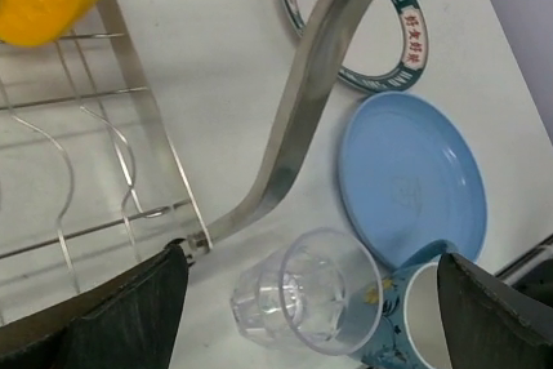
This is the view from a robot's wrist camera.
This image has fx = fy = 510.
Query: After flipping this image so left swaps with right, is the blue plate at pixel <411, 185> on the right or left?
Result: left
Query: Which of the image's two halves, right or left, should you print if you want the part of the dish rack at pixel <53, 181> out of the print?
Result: right
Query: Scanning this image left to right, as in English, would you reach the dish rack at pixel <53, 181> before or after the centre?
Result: before
